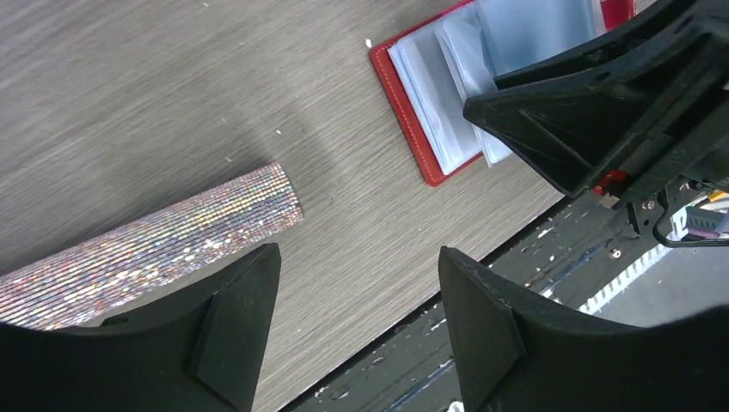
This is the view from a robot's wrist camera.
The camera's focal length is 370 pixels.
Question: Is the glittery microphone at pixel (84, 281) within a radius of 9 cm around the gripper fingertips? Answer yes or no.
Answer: No.

